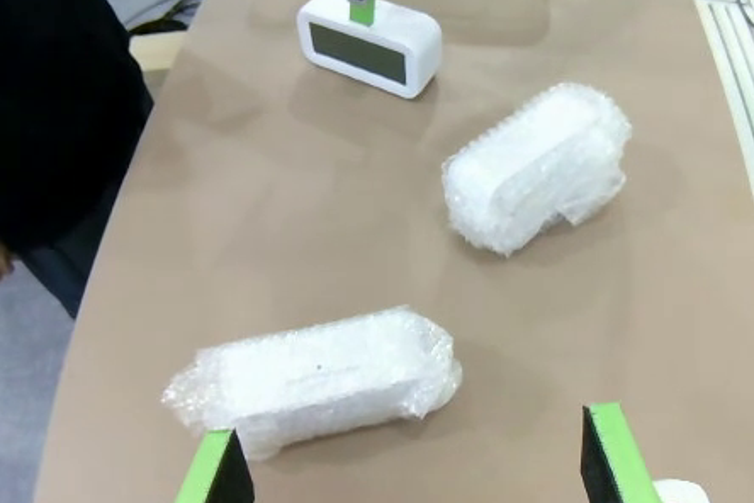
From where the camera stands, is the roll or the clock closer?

the roll

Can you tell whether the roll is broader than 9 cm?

no

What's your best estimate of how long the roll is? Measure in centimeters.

17.5 cm

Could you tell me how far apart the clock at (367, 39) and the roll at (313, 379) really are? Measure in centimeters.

32.1 cm

